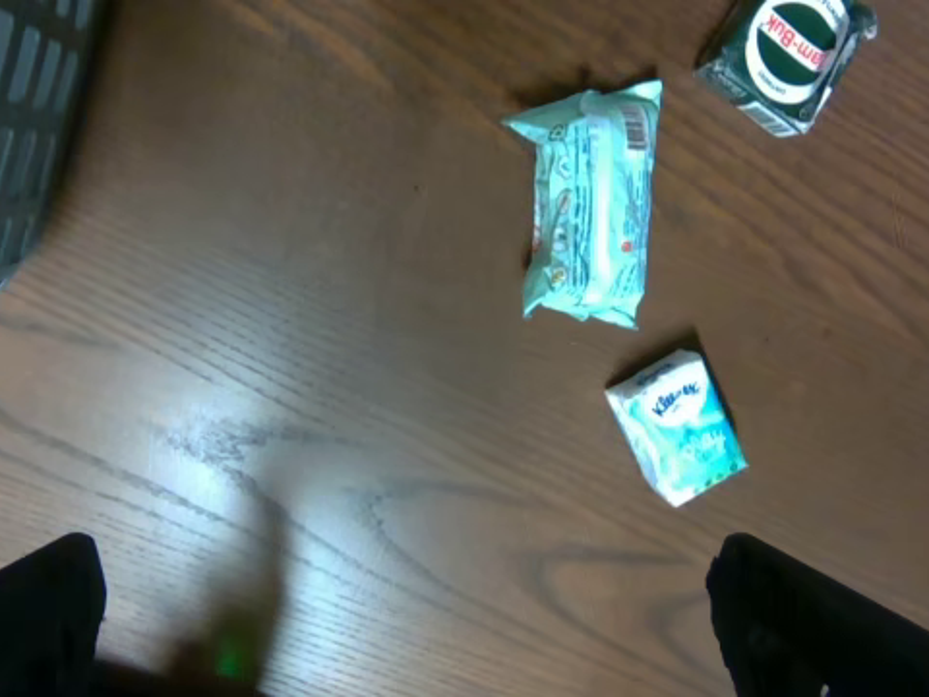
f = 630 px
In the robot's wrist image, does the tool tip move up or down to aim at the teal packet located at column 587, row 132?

Up.

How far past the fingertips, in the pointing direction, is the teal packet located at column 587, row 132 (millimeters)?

About 245 millimetres.

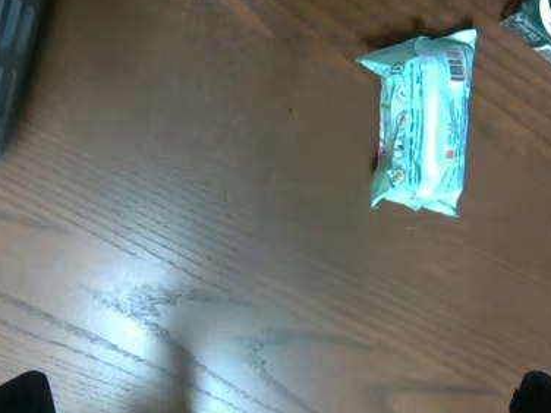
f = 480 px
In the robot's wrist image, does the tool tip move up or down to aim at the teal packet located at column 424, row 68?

Up.

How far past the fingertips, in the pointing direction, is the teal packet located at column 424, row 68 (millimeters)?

About 244 millimetres.

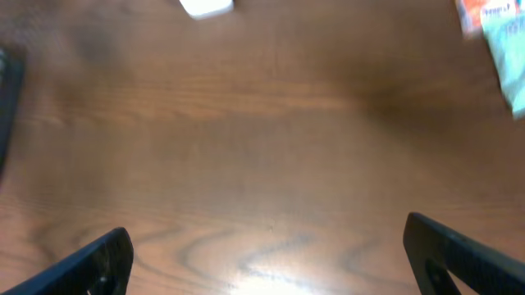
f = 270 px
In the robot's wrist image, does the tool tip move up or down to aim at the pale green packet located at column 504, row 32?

Up.

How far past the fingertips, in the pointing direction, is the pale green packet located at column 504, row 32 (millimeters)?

About 290 millimetres.

